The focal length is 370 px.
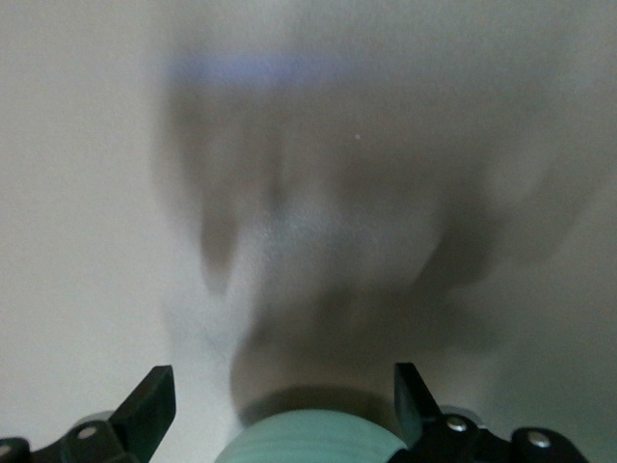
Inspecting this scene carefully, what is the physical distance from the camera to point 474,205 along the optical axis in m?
0.134

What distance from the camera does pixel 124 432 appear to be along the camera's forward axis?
11.1 cm

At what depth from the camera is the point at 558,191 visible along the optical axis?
12.8 centimetres

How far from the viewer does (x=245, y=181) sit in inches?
5.56

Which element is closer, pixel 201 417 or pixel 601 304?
pixel 601 304

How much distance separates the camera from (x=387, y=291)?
0.159 metres

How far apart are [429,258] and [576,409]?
11.6cm

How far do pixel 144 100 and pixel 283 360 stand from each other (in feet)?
0.435

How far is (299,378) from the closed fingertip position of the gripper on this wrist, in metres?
0.034

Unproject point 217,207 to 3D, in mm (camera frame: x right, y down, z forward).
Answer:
(-37, -10, 148)

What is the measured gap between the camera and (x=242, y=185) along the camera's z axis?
14.2cm

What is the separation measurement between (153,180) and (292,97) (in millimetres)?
65

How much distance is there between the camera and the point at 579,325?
15.5cm

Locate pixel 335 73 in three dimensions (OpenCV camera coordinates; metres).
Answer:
(0.008, -0.051, 0.118)

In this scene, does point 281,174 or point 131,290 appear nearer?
point 281,174

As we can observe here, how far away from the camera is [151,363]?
0.202 metres

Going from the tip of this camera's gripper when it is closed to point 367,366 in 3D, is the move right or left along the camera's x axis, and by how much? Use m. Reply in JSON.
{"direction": "right", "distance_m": 0.039}

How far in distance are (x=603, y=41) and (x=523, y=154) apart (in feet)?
0.116

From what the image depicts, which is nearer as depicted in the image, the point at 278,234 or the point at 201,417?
the point at 278,234

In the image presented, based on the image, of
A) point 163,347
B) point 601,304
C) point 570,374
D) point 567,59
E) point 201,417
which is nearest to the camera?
point 567,59

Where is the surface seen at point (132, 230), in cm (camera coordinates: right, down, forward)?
(-7.6, -0.1, 15.9)

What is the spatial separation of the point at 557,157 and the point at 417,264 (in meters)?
0.061

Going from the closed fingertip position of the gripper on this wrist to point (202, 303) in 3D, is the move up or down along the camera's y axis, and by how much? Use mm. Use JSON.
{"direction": "up", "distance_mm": 27}

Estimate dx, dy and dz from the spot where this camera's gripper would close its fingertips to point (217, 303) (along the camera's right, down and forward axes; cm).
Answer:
(-3.3, -2.7, 1.0)

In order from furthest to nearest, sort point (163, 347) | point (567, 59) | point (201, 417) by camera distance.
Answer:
point (201, 417) > point (163, 347) > point (567, 59)

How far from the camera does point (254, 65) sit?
0.393 ft

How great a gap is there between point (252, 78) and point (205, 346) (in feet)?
0.436
